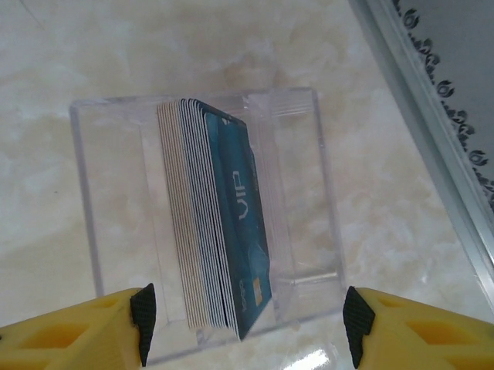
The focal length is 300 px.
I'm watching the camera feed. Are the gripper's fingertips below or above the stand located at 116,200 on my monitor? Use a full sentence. The gripper's fingertips appear below the stand located at 116,200 in the image.
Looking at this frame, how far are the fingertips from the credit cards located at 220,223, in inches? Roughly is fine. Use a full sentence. From the fingertips, the distance to the credit cards located at 220,223 comes to 1 in.
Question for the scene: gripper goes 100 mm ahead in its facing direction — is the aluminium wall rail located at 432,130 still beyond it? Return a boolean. true
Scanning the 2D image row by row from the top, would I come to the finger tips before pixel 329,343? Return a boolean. True.
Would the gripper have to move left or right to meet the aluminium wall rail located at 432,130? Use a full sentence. To center on the aluminium wall rail located at 432,130, the arm must translate right.
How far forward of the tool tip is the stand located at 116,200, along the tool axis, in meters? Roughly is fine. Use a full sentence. For the fingertips to be even with the stand located at 116,200, the arm must advance 0.08 m.
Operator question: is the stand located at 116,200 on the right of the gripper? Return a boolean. false
